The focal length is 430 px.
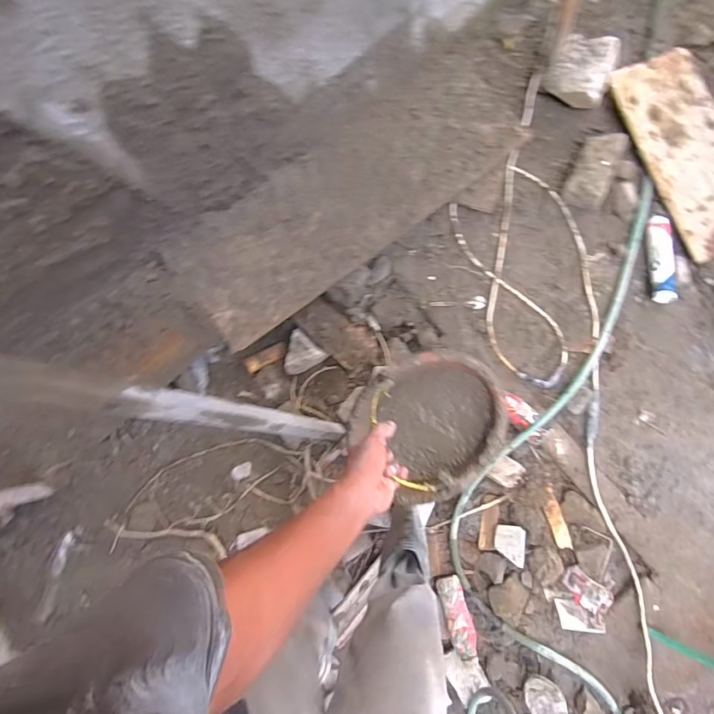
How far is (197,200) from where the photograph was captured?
117.5 centimetres

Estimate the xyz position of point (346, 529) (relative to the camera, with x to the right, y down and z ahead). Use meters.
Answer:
(-0.007, 0.178, 0.467)

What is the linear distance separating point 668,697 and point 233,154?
172.1 cm

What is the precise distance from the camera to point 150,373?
1.308 meters

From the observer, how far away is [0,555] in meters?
1.513

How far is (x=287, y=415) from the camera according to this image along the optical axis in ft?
3.363

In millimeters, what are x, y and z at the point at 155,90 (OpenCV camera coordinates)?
(-385, -521, 855)

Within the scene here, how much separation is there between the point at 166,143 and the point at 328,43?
0.453 meters

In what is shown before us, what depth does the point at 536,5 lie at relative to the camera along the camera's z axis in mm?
1189

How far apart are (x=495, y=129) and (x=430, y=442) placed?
0.917 meters

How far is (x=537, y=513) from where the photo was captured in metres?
1.113

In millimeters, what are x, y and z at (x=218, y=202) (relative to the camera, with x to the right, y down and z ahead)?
(-373, -433, 1216)

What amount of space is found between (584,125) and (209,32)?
101.3 cm

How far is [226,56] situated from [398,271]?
0.648 meters

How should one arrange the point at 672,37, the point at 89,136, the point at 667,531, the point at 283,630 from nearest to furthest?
the point at 283,630, the point at 89,136, the point at 667,531, the point at 672,37

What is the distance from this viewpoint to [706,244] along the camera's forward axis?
1.030m

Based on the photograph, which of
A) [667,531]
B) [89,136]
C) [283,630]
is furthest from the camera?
[667,531]

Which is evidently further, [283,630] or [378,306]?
[378,306]

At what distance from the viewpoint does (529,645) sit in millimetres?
1108

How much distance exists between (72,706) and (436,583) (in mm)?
1121

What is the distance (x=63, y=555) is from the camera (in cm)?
146.3

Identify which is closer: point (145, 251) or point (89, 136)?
point (89, 136)

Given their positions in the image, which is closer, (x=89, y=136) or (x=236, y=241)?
(x=89, y=136)
